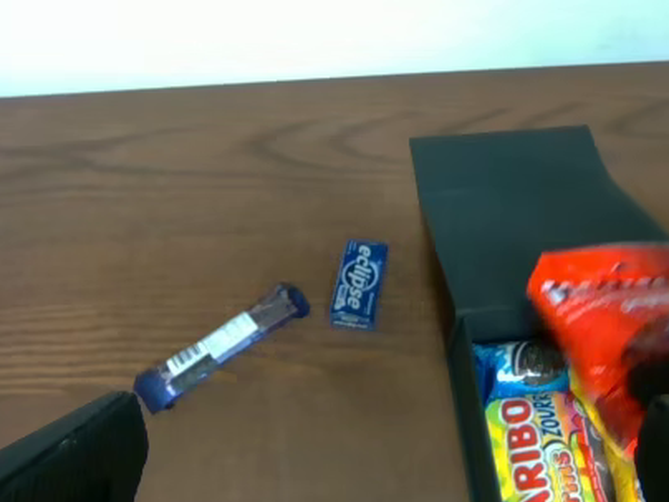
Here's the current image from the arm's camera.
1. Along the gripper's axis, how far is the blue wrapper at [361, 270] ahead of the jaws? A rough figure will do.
I'd say 13in.
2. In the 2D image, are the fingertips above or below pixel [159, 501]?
In the 2D image, the fingertips are above pixel [159, 501].
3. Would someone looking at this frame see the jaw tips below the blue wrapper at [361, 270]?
Yes.
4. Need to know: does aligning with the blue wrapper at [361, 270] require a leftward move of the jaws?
yes
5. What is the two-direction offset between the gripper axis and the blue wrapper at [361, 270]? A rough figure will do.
The gripper should go 1in left and 6in down.
